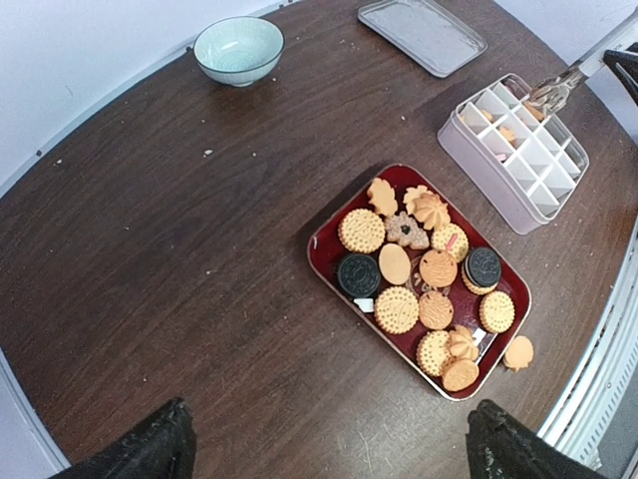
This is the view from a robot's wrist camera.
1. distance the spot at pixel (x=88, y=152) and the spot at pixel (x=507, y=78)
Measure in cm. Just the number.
59.8
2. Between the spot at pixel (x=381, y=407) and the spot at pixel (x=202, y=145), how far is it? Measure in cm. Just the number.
35.2
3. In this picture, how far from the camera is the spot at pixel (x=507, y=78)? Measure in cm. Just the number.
41.2
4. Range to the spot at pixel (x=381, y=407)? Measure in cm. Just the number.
31.3
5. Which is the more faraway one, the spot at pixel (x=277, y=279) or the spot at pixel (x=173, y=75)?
spot at pixel (x=173, y=75)
